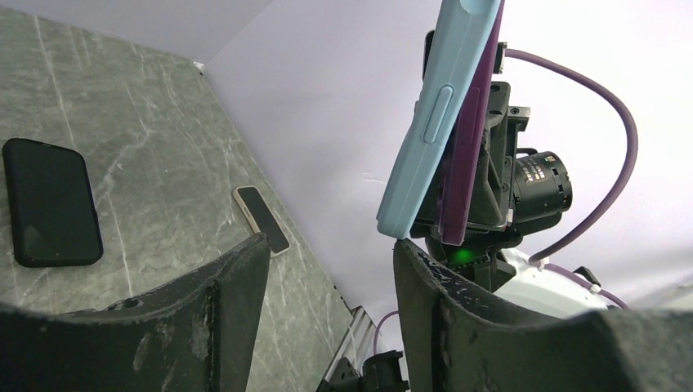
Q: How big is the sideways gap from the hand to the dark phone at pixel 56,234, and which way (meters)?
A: left 0.296 m
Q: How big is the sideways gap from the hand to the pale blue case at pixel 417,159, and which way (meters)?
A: right 0.029 m
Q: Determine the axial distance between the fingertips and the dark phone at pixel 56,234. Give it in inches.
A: 4.6 in
